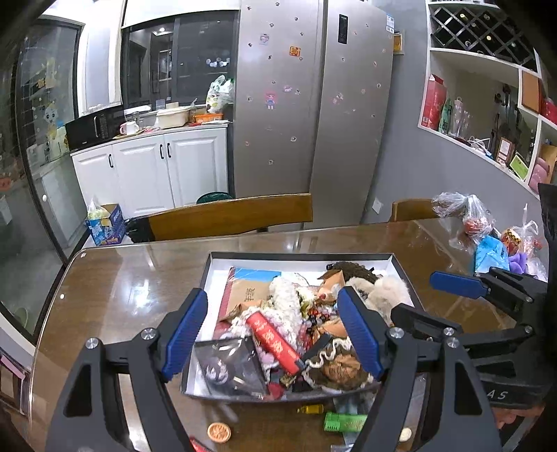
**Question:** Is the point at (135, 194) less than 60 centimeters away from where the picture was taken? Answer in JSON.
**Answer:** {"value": false}

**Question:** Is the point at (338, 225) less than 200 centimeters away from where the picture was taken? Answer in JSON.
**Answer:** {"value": true}

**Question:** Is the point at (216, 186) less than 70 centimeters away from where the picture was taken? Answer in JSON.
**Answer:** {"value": false}

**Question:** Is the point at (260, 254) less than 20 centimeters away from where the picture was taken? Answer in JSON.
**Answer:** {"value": false}

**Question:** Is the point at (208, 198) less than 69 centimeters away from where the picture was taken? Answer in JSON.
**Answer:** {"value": false}

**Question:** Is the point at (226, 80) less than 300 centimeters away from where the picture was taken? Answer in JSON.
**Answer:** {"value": true}

